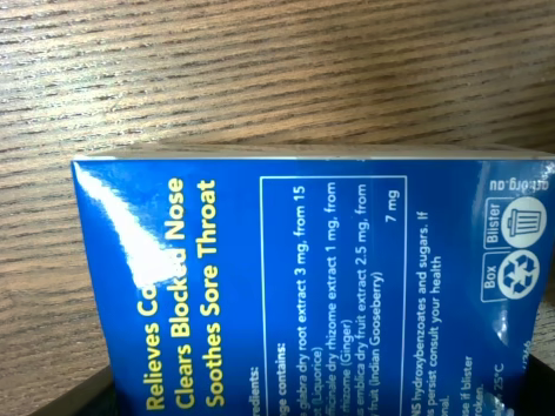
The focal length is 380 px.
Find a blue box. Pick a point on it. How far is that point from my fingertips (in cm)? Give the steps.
Where the fingertips would meet: at (329, 347), depth ≈ 9.5 cm
Blue box: at (320, 277), depth ≈ 6.3 cm
Forward = object depth − fingertip depth = 6.3 − 9.5 = -3.2 cm
Right of the fingertips ≈ -0.1 cm
Down from the fingertips ≈ -2.3 cm
Distance = √(forward² + right² + down²) = √((-3.2)² + (-0.1)² + (-2.3)²) = 3.9 cm
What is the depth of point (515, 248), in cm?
6.6
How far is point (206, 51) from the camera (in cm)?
8.2
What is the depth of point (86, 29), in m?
0.079
